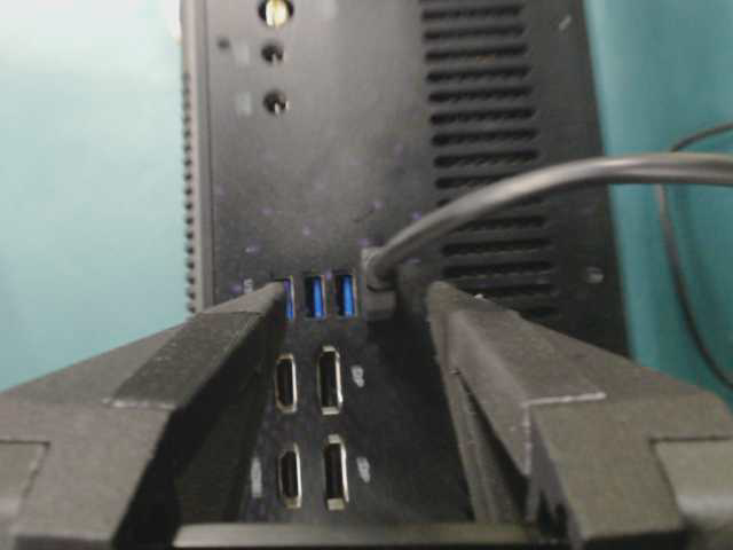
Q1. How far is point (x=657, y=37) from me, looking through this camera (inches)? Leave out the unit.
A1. 16.2

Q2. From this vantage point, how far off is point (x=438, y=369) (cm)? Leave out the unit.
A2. 19.3

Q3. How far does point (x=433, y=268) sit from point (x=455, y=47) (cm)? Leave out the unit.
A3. 6.3

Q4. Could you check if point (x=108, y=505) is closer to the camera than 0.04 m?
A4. no

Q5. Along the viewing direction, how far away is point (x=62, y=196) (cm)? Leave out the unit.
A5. 38.7

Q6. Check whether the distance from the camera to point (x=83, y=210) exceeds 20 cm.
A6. yes

